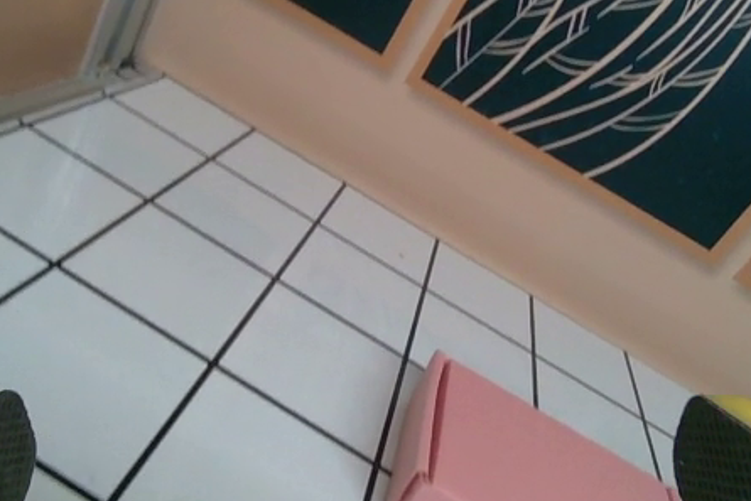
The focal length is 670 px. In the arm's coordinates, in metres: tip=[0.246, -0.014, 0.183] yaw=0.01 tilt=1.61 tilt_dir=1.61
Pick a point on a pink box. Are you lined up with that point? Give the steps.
Pink box: at (534, 491)
Where the gripper would land if it went straight down: below the image
Error right in the image ≈ 0.169 m
Error up in the image ≈ 0.158 m
Image right, in the arm's axes = (cos(yaw), sin(yaw)) = (cos(0.01), sin(0.01)) = (1.000, 0.010)
Image up, in the arm's axes = (-sin(yaw), cos(yaw)) = (-0.010, 1.000)
Move = error right × image right + error up × image up = 0.169 × (1.000, 0.010) + 0.158 × (-0.010, 1.000) = (0.167, 0.160) m
Goal = tip + move = (0.246, -0.014) + (0.167, 0.160) = (0.413, 0.146) m
Length of the move = √(0.167² + 0.160²) = 0.231 m
Lined up (within 0.02 m)? 0.231 ≥ 0.02, so no
